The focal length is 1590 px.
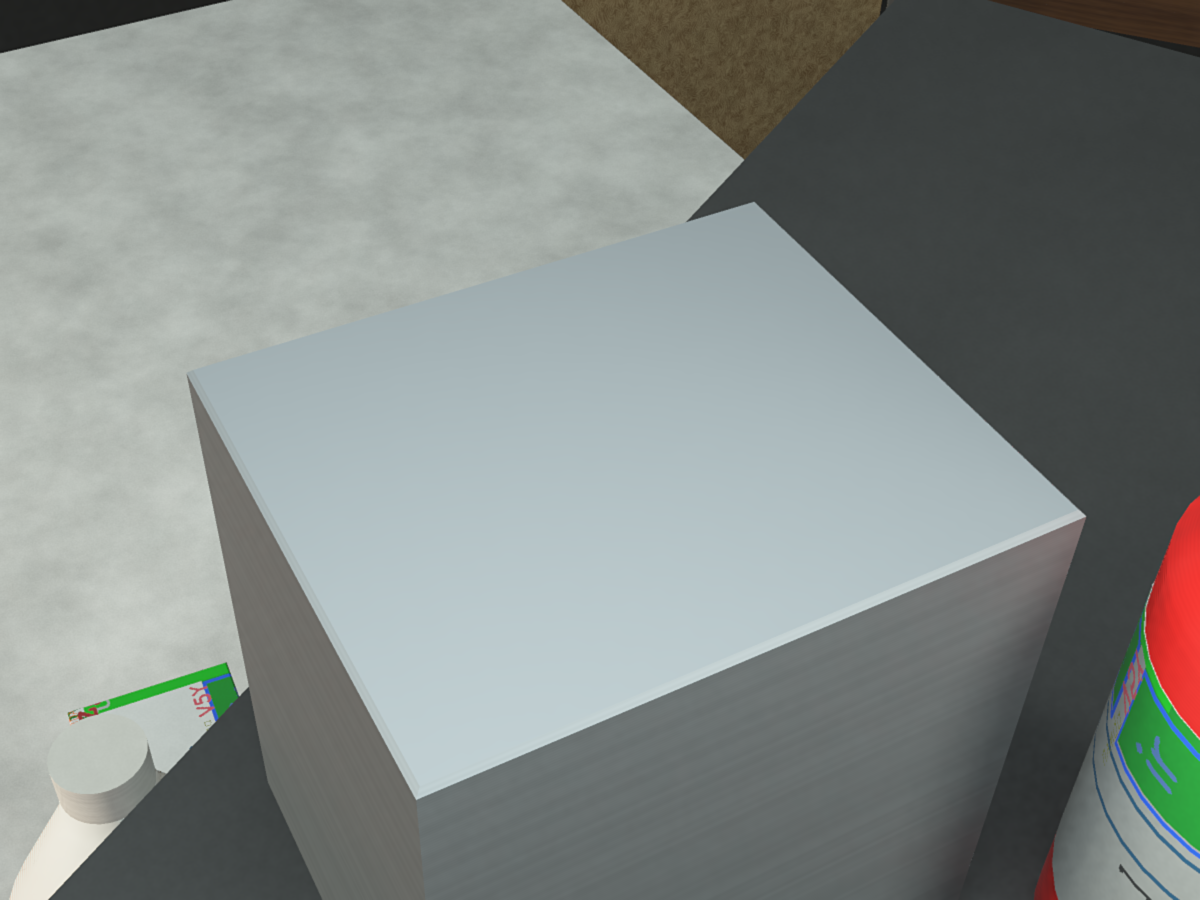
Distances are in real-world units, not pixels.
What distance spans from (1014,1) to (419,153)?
1895mm

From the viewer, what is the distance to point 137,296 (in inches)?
45.53

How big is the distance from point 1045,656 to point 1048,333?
9.8 cm

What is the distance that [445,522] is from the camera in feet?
0.62

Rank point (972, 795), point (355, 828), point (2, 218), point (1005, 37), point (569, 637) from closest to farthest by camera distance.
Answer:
point (569, 637) → point (355, 828) → point (972, 795) → point (1005, 37) → point (2, 218)

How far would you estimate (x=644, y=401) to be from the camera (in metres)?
0.20

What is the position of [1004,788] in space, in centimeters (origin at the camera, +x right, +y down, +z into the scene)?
(7.0, 5.8, 27.4)

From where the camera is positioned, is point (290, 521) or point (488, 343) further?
point (488, 343)

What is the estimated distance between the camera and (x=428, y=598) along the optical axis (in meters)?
0.18

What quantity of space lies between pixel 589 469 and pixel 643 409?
0.01 m

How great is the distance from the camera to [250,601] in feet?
0.72

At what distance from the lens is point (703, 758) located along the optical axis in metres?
0.18

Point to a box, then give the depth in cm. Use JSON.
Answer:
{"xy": [629, 584], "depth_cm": 18.1}

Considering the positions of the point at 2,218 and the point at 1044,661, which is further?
the point at 2,218

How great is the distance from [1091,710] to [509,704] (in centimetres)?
15.5

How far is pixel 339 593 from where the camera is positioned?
179 millimetres

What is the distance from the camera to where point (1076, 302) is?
1.229 feet

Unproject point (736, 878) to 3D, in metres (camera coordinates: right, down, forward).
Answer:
(0.018, 0.056, 0.207)
